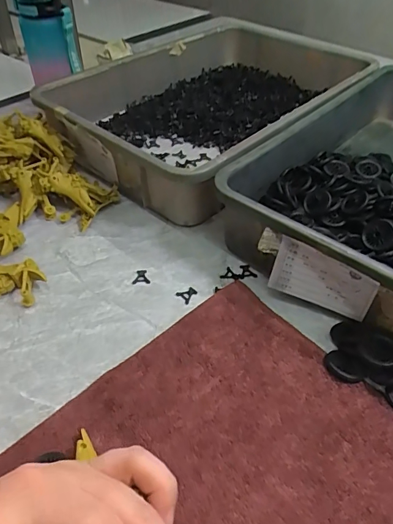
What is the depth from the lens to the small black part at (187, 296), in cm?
48.5
